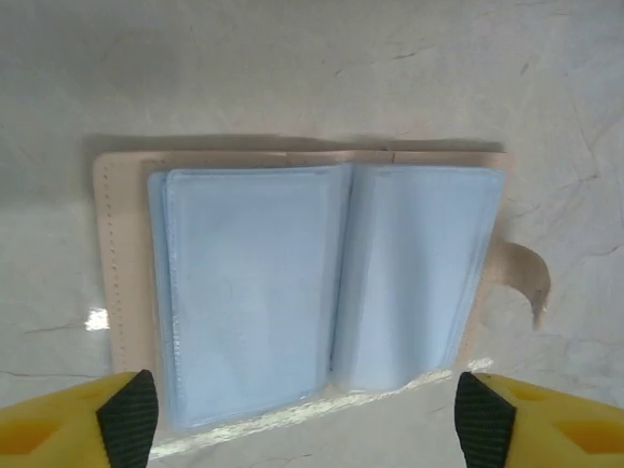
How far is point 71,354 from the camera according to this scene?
0.141 metres

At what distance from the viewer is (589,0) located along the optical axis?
0.170 m

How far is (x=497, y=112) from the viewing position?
6.78 inches

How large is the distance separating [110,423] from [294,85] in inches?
4.27

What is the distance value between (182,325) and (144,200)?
0.046 m

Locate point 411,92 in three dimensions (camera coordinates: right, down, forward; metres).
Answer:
(0.036, -0.052, 0.155)

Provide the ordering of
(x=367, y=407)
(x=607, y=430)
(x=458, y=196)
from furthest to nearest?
(x=367, y=407) > (x=458, y=196) > (x=607, y=430)

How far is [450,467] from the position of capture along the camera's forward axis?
25.2 cm

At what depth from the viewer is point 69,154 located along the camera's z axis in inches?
4.74

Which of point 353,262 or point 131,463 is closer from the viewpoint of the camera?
point 131,463

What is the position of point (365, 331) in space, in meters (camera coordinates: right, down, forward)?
(0.022, 0.040, 0.174)

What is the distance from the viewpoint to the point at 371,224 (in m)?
0.158

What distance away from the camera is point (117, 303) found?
0.464 feet

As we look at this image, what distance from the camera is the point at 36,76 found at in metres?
0.111

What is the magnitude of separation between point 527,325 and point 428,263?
0.320ft

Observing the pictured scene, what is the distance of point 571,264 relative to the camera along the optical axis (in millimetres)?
226

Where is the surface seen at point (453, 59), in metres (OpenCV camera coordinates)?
(0.052, -0.064, 0.156)

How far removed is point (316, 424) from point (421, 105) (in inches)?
5.81

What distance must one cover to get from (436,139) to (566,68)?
6.7 centimetres

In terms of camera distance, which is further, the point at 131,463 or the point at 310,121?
the point at 310,121

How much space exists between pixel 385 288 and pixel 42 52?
137 mm

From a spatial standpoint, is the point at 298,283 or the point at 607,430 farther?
the point at 298,283

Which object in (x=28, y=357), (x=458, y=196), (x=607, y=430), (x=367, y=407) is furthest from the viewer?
(x=367, y=407)
